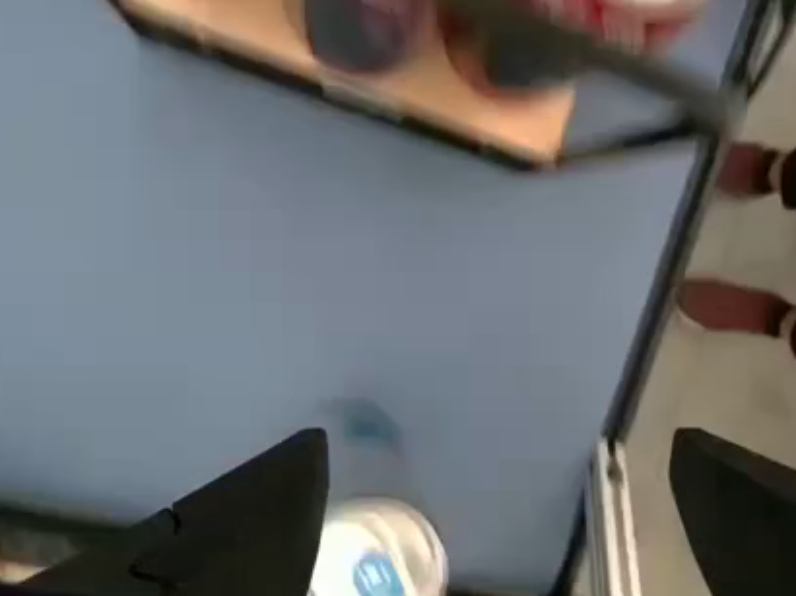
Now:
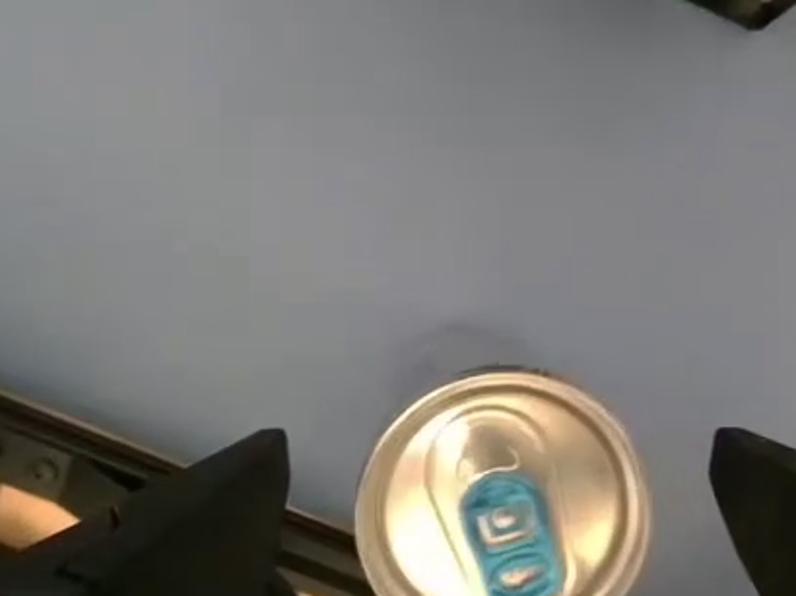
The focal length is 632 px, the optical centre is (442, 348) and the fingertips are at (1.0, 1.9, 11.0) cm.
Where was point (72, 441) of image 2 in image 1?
[65, 525]
